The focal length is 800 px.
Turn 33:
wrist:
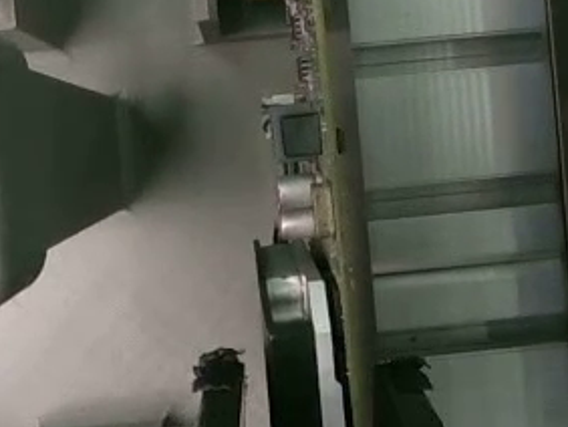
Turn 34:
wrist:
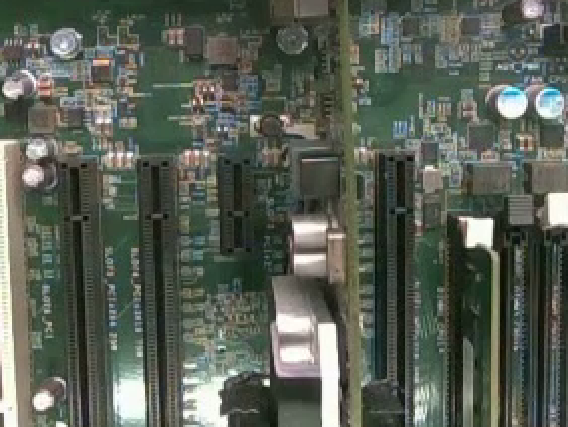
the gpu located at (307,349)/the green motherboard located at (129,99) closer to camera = gpu
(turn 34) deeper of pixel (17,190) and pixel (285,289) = pixel (17,190)
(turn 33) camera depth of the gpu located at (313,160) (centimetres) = 14.4
